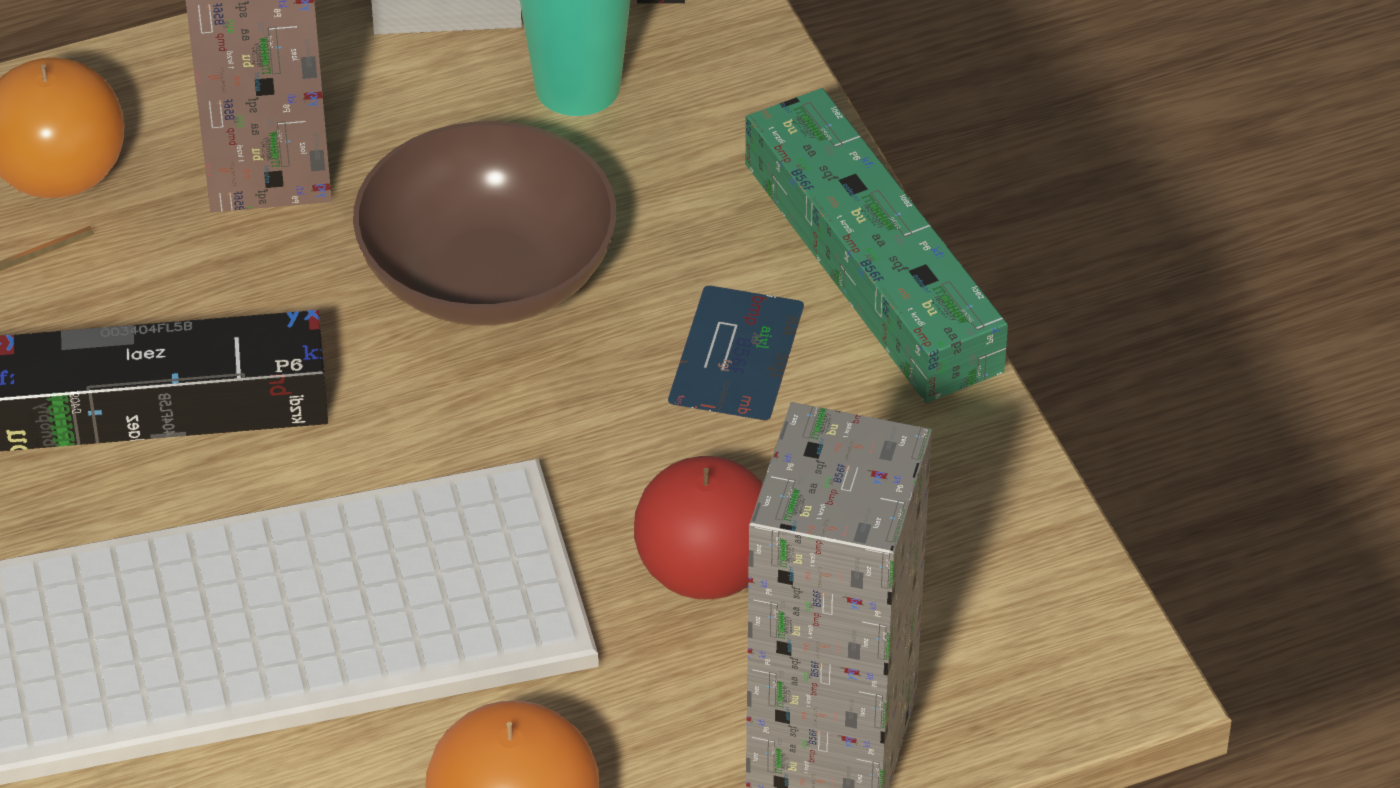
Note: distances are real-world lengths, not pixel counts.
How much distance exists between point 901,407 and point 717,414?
0.094 meters

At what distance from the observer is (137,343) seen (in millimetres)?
2239

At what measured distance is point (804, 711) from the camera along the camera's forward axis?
6.703ft

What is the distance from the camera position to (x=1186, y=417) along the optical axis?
3156 mm

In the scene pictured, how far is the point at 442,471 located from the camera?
7.330 ft

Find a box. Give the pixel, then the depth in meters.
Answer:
[835, 600], 1.979 meters

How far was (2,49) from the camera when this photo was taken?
3414 mm

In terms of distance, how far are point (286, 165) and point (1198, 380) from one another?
102.7 cm

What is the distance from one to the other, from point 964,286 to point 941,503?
121 millimetres

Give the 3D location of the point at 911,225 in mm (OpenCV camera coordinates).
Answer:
(110, -88, 2298)

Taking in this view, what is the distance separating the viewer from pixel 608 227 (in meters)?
2.290

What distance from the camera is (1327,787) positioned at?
9.626 ft

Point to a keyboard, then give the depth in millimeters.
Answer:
(284, 619), 2147 millimeters

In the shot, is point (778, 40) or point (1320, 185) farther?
point (1320, 185)

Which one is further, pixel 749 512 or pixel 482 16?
pixel 482 16

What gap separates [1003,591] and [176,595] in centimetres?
40.6

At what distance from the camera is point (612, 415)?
2260mm

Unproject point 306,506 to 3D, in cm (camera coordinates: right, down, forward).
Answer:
(-19.6, 5.6, 220.0)

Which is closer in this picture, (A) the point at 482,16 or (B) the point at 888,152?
(A) the point at 482,16
